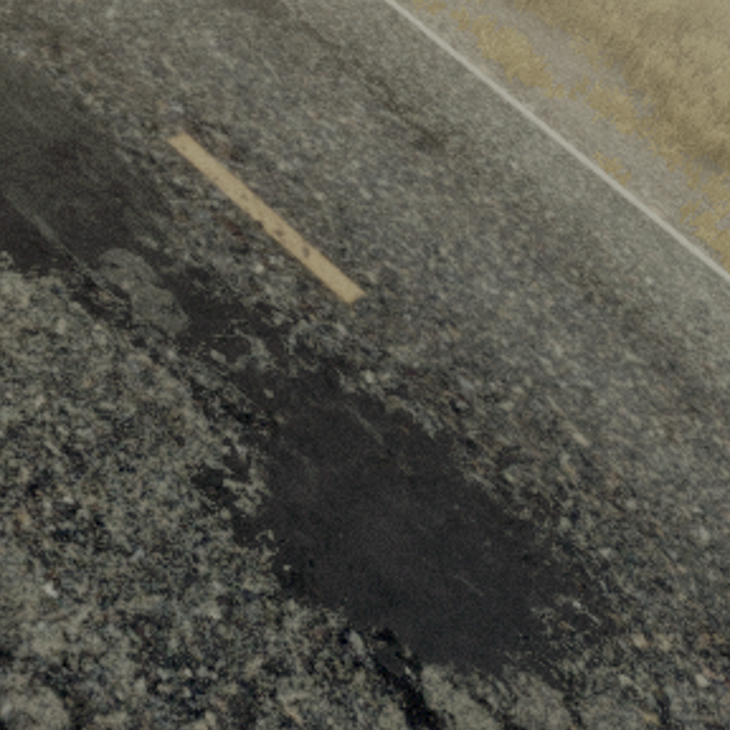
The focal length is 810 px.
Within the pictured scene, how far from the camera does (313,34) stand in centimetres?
684

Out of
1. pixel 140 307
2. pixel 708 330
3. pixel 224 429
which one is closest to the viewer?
pixel 224 429

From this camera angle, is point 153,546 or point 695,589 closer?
point 153,546

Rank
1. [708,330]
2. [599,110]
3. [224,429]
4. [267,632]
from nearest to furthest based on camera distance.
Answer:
[267,632] → [224,429] → [708,330] → [599,110]

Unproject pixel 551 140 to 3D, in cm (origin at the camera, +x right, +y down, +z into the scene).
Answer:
(148, -180, 768)

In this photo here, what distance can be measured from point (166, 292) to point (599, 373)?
2.87m

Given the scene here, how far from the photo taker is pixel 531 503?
4.50m

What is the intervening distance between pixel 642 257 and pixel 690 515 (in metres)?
2.56

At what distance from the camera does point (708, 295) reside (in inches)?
280

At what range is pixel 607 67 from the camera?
9.78 m

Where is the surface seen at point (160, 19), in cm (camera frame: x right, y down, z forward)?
(-146, -234, 592)

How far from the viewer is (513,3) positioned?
32.1ft

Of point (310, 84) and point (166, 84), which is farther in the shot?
point (310, 84)

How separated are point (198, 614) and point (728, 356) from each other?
480 cm

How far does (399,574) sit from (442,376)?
54.9 inches

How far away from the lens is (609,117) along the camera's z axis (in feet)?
29.5

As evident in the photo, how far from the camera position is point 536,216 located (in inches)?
259

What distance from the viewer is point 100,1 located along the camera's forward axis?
5.71 metres

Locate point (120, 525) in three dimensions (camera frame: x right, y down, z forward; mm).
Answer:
(-1049, 689, 3288)

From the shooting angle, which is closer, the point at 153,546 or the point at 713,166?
the point at 153,546

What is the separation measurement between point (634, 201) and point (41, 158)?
510cm

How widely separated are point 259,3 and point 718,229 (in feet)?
15.2

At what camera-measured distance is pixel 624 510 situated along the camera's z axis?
4.81 metres
